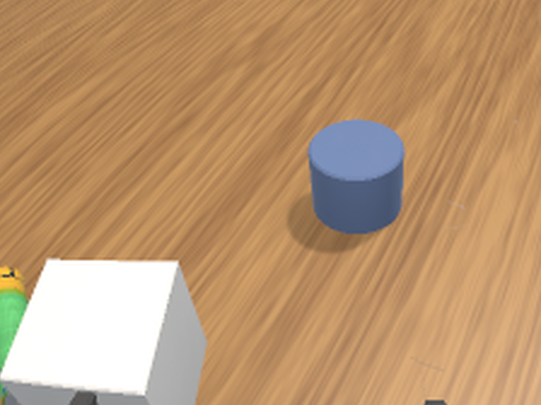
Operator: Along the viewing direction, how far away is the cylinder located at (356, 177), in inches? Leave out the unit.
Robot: 9.3
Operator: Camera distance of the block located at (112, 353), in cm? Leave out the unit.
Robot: 17.0
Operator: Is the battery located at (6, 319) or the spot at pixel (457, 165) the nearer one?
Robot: battery located at (6, 319)
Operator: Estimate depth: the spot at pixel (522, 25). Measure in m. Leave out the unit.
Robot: 0.378
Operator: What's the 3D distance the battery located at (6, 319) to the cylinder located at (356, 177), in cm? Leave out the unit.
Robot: 15.1
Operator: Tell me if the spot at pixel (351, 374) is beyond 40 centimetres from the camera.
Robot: No.
